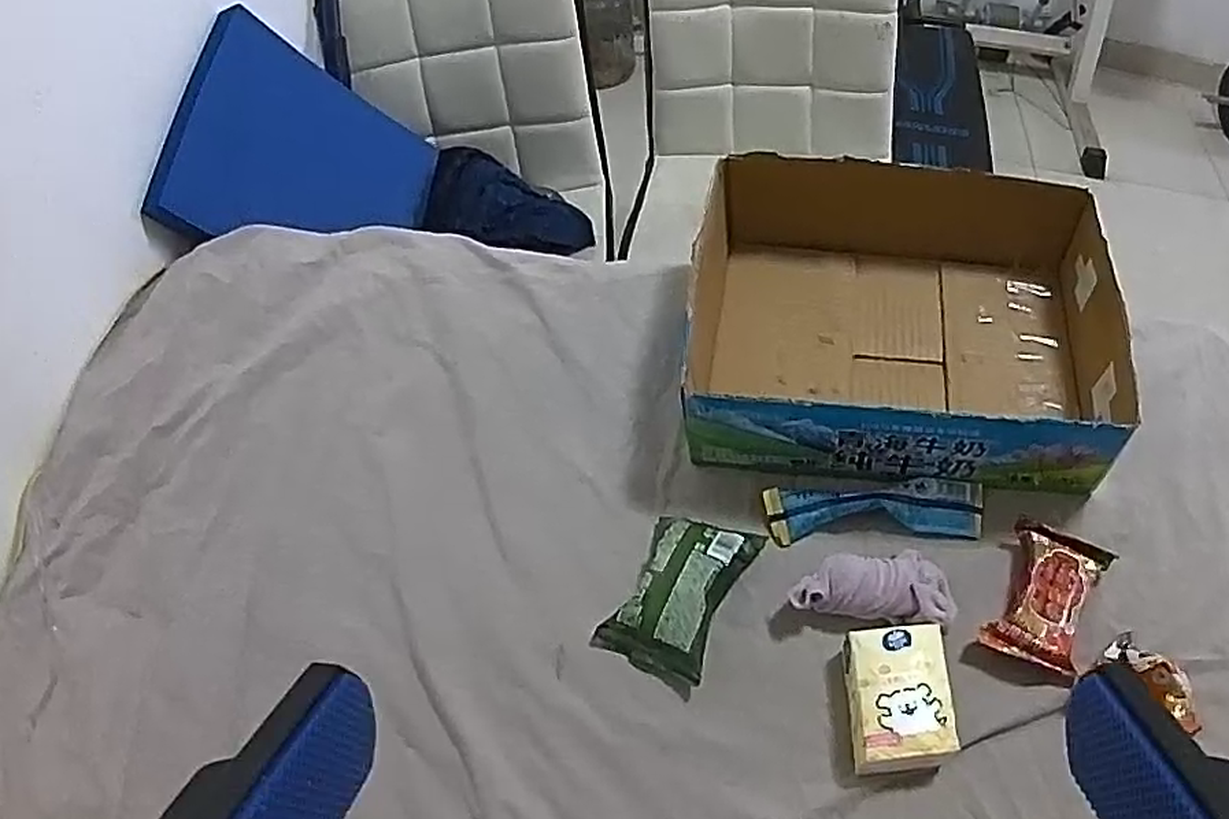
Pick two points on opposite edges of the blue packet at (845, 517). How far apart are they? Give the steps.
Physical size ~ 16.3 cm
Endpoints: (765, 517), (983, 517)
Apparent size = 983 - 765 = 218 px
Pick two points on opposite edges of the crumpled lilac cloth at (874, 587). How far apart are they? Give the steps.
Physical size ~ 10.7 cm
Endpoints: (793, 587), (950, 587)
Apparent size = 950 - 793 = 157 px
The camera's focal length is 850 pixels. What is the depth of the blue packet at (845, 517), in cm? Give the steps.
Distance = focal length * physical size / apparent size = 850 * 16.3 / 218 = 63.6 cm
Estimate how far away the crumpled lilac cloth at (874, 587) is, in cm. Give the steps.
Distance = focal length * physical size / apparent size = 850 * 10.7 / 157 = 57.9 cm
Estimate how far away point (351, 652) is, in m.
0.549
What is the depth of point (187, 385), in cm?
67.8
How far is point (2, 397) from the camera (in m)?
0.576
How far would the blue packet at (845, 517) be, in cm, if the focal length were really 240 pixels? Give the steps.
Distance = focal length * physical size / apparent size = 240 * 16.3 / 218 = 17.9 cm
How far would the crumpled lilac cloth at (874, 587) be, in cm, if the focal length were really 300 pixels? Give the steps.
Distance = focal length * physical size / apparent size = 300 * 10.7 / 157 = 20.4 cm
